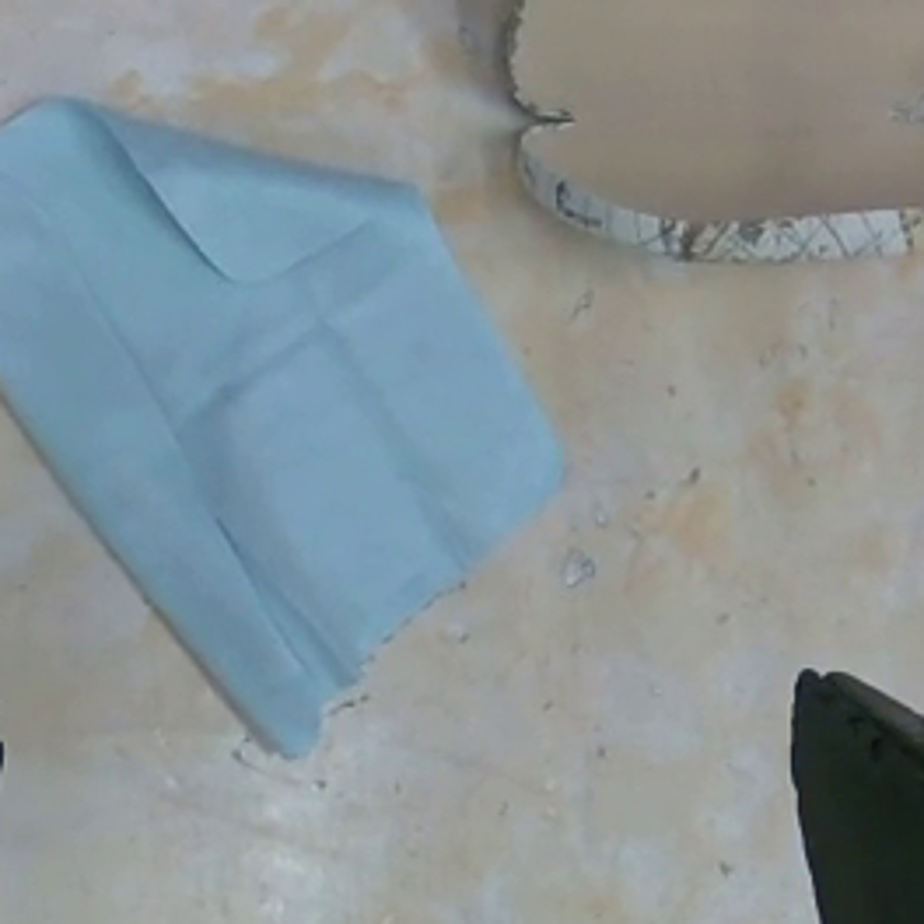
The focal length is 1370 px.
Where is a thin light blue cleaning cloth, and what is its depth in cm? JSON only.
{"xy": [239, 341], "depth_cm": 29.5}
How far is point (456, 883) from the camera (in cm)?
31.6
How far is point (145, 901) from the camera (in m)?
0.28
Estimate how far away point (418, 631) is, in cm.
31.4
